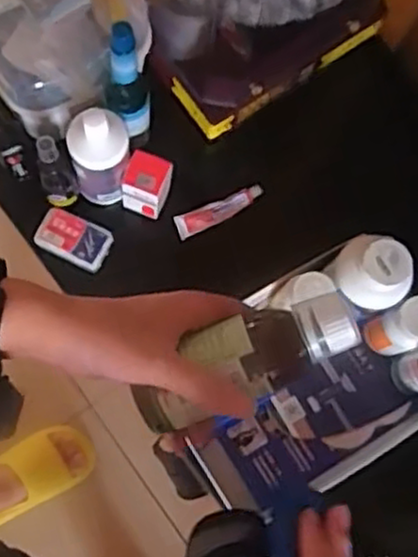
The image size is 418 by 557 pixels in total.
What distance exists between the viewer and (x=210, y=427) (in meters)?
0.76

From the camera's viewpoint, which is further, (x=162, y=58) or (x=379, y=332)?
(x=162, y=58)

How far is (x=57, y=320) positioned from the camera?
37.8 cm

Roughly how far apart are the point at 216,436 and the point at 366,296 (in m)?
0.21

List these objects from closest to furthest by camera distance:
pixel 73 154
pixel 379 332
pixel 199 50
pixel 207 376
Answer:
pixel 207 376 → pixel 73 154 → pixel 379 332 → pixel 199 50

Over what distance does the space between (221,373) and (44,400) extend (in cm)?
95.4

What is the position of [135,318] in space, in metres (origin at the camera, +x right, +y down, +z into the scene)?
(-0.041, 0.022, 0.386)

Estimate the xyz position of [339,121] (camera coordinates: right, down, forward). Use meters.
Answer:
(0.175, -0.214, 1.003)

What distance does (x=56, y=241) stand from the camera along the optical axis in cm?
77.2

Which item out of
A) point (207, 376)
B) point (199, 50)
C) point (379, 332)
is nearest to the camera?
point (207, 376)

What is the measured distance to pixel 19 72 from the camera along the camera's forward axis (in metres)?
0.74

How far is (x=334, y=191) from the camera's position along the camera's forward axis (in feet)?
3.42

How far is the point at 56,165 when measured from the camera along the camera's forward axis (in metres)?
0.72

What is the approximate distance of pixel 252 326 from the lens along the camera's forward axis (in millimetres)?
400

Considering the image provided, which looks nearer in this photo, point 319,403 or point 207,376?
point 207,376

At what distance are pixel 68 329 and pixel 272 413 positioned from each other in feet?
1.42

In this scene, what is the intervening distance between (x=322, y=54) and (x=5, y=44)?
36.0cm

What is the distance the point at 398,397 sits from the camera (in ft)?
2.58

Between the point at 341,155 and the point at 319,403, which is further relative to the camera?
the point at 341,155

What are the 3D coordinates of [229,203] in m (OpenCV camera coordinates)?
(0.021, -0.085, 0.817)

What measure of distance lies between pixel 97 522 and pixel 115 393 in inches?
8.95

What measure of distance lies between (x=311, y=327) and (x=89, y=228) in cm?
43.0

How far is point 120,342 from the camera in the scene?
0.38m
